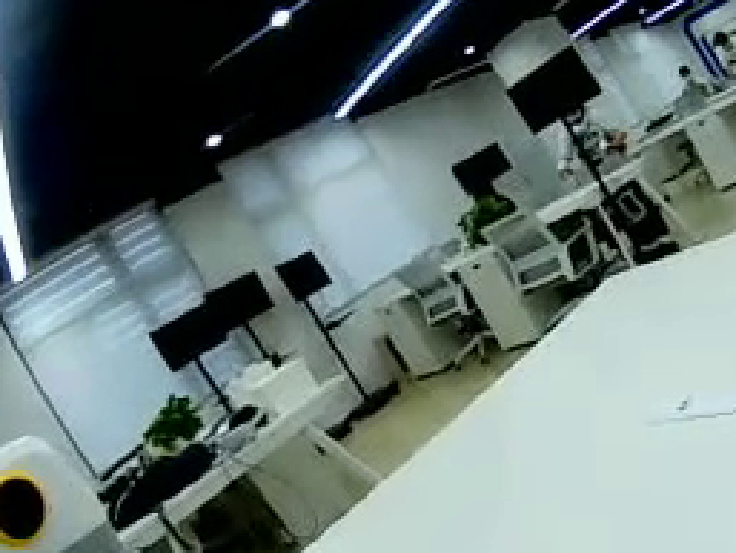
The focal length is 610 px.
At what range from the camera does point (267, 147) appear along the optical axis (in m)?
5.61

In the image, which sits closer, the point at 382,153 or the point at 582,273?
the point at 582,273

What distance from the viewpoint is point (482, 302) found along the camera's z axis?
13.701 feet

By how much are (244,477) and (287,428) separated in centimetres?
67.4

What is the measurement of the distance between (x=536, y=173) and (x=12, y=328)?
16.382 feet

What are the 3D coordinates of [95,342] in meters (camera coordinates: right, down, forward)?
(-2.182, 0.470, 4.475)

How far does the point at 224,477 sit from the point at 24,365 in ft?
9.80

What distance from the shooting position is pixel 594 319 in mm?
1065

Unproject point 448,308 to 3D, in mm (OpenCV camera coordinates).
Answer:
(625, 241, 4679)

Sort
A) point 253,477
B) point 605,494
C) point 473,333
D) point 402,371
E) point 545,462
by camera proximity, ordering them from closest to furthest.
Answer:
point 605,494
point 545,462
point 253,477
point 473,333
point 402,371

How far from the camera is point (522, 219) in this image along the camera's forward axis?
12.519 feet

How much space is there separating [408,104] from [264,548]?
15.894 ft

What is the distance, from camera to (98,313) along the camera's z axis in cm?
456.0

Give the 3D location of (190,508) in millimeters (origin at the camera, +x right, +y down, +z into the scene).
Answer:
(-664, 839, 2039)

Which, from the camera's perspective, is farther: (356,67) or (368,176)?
(368,176)

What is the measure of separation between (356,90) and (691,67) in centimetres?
383.5

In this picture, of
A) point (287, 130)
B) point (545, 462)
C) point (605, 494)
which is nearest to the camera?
point (605, 494)

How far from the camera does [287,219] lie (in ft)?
17.89

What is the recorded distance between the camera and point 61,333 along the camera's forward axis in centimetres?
438.5

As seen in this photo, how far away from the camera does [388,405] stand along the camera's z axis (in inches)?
196.88

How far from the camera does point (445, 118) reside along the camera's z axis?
6414mm

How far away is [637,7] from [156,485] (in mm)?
6428

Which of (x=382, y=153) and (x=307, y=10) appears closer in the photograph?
(x=307, y=10)
